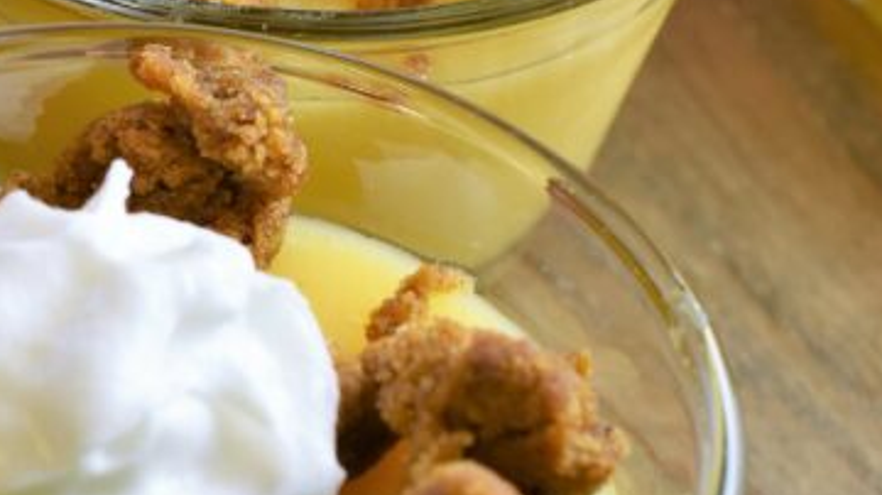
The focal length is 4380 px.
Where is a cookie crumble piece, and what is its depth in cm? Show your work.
Position in the image: (197, 145)
Endpoints: (84, 131), (305, 160)
Apparent size = sqrt((305 - 84)^2 + (160 - 131)^2) = 223 px
Real size ≈ 1.8 cm
Distance from the camera = focal length * real size / apparent size = 4380 * 1.8 / 223 = 35.4 cm
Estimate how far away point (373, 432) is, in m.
0.34
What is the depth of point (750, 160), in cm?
44.5
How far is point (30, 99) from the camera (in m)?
0.37
